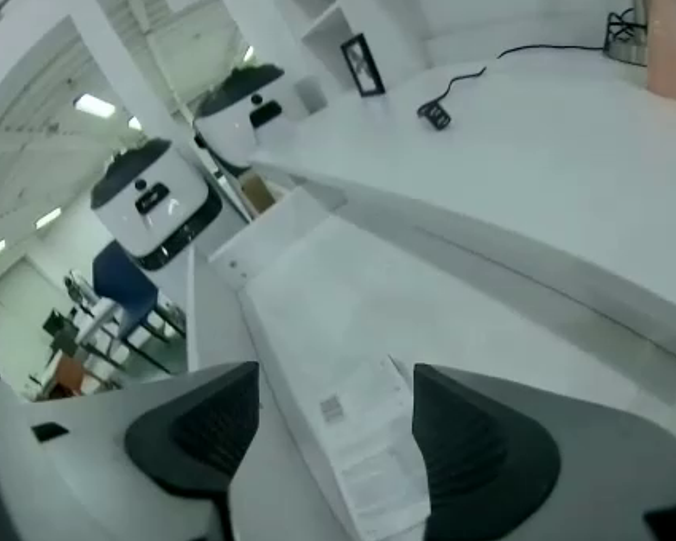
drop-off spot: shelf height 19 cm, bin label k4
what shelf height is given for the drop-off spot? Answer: 19 cm
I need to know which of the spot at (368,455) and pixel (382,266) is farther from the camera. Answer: pixel (382,266)
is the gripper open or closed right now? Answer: it's open
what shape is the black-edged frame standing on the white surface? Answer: rectangular
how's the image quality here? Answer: it's a bit soft and blurry, with a slightly washed-out look.
